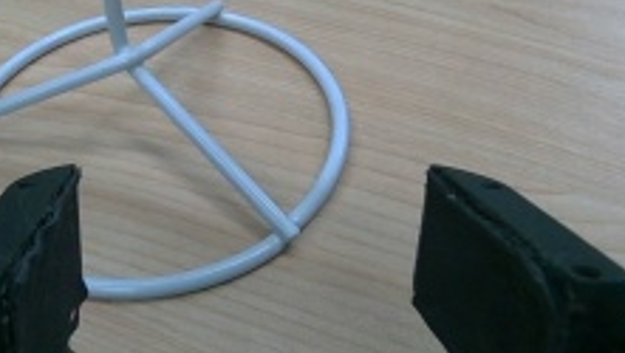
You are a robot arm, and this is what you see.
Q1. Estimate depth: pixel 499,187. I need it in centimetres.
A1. Roughly 9.9 centimetres from the viewpoint.

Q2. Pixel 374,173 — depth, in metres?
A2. Roughly 0.200 metres from the viewpoint.

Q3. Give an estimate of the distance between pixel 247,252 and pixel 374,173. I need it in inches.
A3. Around 2.1 inches.

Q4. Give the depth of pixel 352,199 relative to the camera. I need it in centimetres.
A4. 19.3 centimetres, roughly.

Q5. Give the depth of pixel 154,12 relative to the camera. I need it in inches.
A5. Around 9.7 inches.

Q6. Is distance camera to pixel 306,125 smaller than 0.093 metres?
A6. No.

